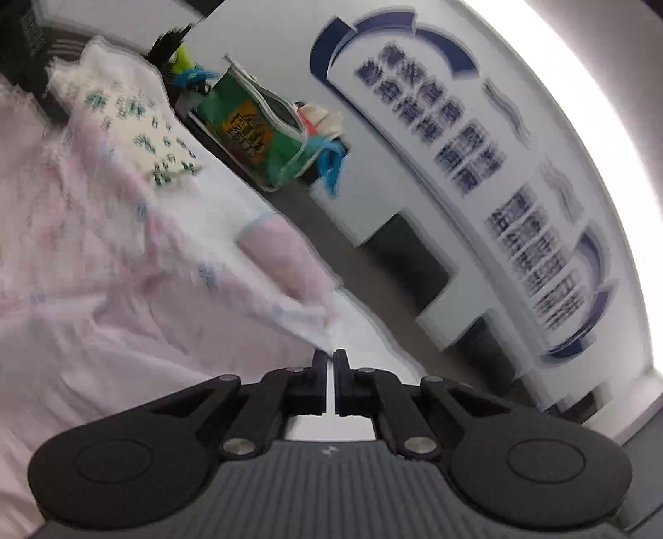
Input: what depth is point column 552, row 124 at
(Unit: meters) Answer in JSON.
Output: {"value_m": 1.95}
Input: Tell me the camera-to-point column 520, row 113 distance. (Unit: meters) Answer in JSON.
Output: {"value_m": 2.00}
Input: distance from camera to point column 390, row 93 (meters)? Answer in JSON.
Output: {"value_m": 2.22}
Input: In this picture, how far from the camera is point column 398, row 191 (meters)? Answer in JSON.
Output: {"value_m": 2.45}
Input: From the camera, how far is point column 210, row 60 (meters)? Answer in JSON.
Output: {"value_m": 2.06}
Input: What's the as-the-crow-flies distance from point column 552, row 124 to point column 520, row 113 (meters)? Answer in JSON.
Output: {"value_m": 0.34}
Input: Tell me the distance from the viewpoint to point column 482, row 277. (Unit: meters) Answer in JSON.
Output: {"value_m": 2.50}
